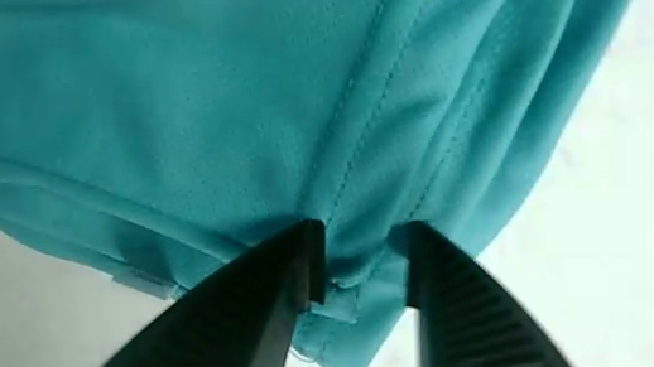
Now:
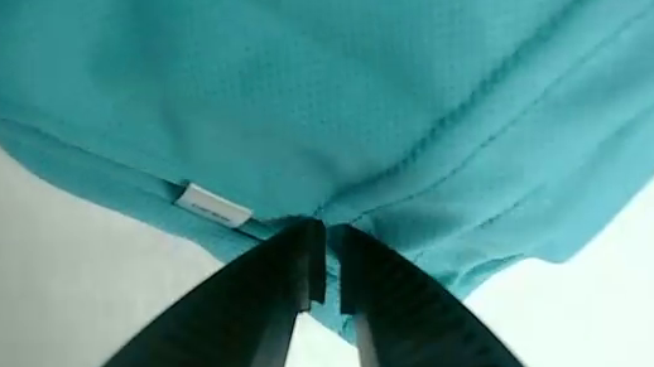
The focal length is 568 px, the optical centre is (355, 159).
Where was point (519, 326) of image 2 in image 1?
hidden
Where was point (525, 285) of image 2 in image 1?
hidden
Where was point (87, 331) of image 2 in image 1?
out of view
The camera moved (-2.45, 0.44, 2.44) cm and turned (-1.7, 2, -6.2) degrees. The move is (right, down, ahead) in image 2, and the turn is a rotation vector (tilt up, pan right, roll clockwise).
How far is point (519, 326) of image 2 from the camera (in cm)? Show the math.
Same point in image 1: hidden, so can't triangulate
Estimated depth ~ 14.1 cm
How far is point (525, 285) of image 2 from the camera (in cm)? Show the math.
Same point in image 1: hidden, so can't triangulate
Estimated depth ~ 13.8 cm
